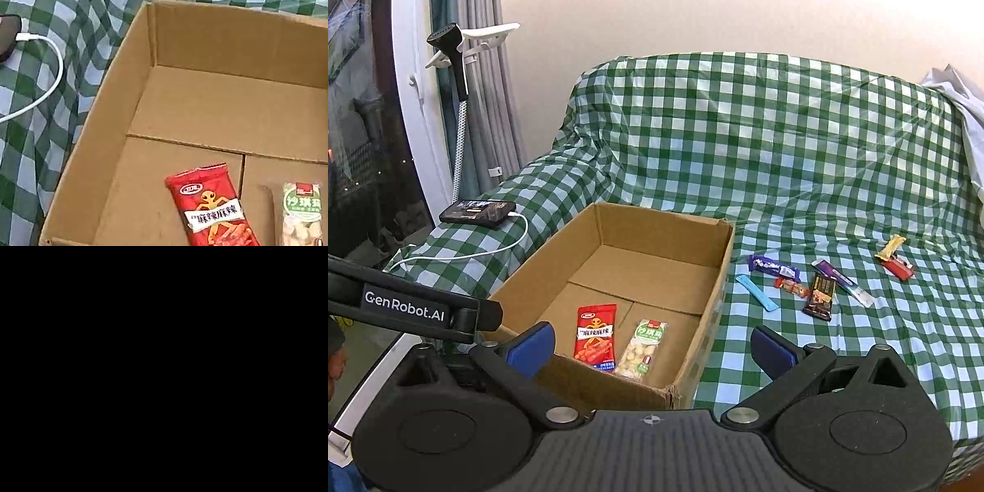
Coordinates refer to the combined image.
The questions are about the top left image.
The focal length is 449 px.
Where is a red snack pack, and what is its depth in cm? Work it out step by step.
Pixel: (222, 222)
Edges: (188, 237), (244, 215)
Size in the image = sqrt((244 - 188)^2 + (237 - 215)^2) = 60 px
Real size: about 5.9 cm
Depth = focal length * real size / size in the image = 449 * 5.9 / 60 = 44.2 cm
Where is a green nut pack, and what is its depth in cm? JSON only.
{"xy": [303, 231], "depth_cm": 39.7}
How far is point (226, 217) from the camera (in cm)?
42.7
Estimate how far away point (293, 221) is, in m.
0.40
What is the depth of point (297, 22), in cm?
50.7
